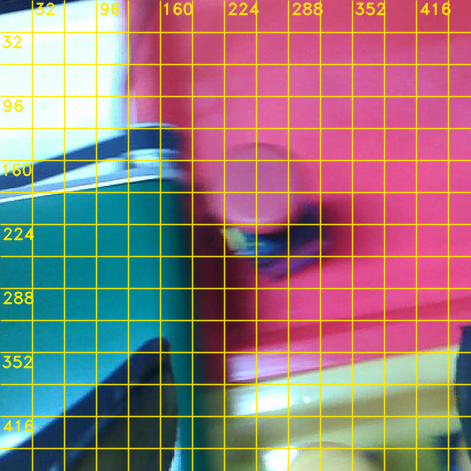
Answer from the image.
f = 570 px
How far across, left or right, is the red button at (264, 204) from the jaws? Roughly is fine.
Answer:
Left by 2 centimetres.
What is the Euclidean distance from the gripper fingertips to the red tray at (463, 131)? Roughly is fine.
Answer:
22 centimetres.
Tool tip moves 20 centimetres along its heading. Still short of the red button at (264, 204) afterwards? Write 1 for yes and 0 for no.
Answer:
0
